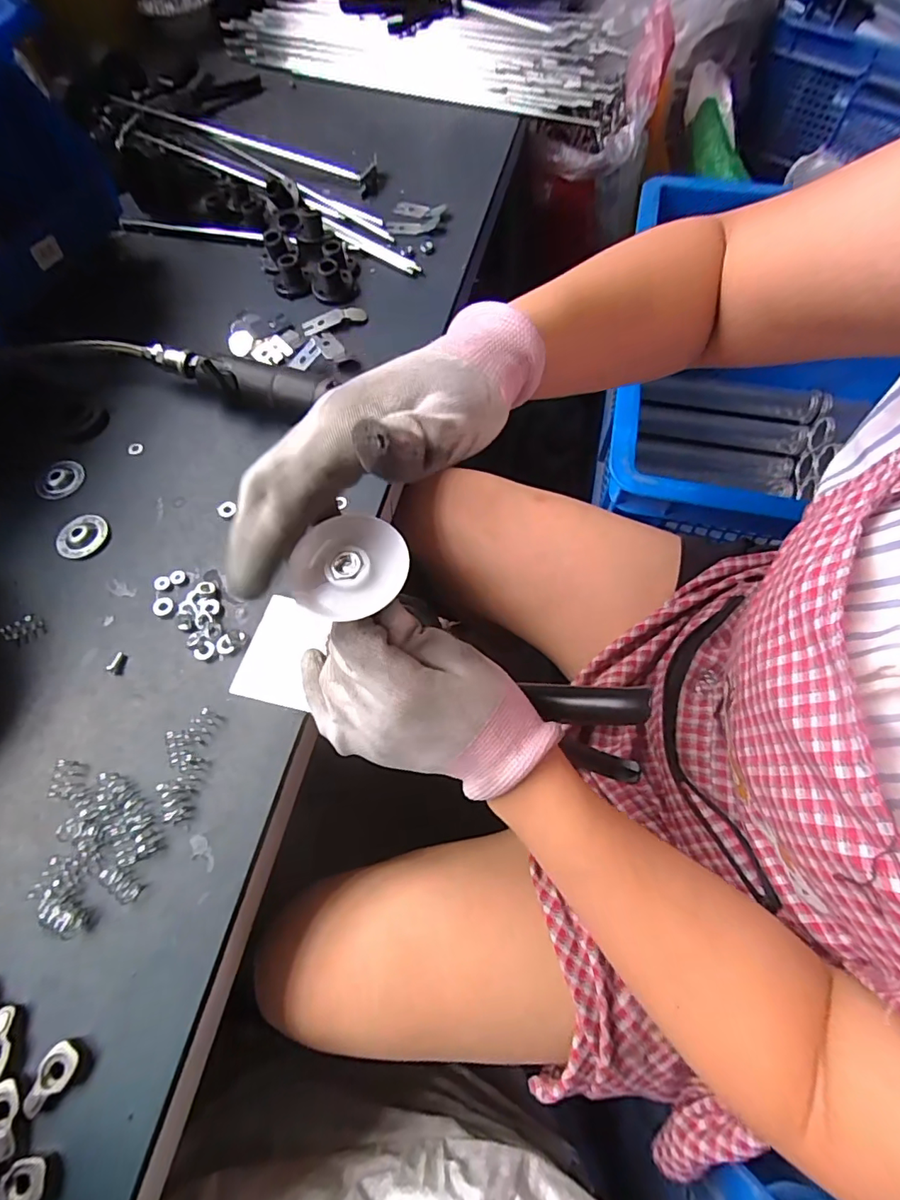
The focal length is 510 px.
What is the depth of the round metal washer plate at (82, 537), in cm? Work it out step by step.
Endpoints: (56, 537), (110, 537)
Physical size ≈ 4.3 cm
Apparent size = 110 - 56 = 54 px
Depth = focal length * physical size / apparent size = 510 * 4.3 / 54 = 40.6 cm
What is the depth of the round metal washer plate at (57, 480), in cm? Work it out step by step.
Endpoints: (38, 480), (85, 480)
Physical size ≈ 4.0 cm
Apparent size = 85 - 38 = 47 px
Depth = focal length * physical size / apparent size = 510 * 4.0 / 47 = 43.4 cm
